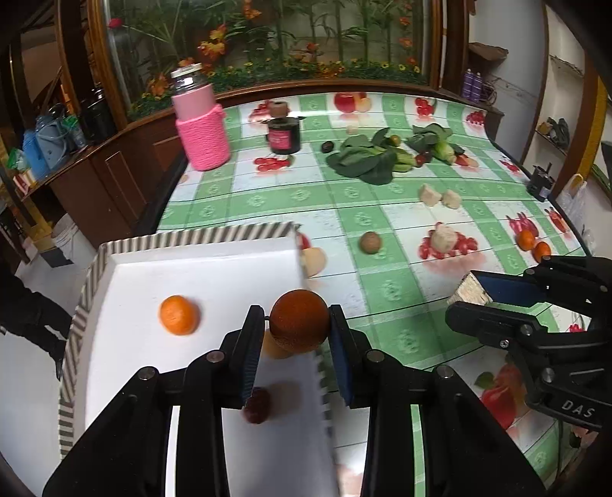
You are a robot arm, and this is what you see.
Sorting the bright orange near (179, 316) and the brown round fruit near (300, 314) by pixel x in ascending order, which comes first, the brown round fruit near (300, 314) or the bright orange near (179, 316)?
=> the bright orange
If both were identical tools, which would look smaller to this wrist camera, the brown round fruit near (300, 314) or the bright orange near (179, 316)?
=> the bright orange
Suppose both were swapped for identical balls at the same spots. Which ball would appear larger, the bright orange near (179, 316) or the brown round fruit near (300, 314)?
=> the brown round fruit
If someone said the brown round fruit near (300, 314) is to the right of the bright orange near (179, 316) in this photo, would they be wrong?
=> no
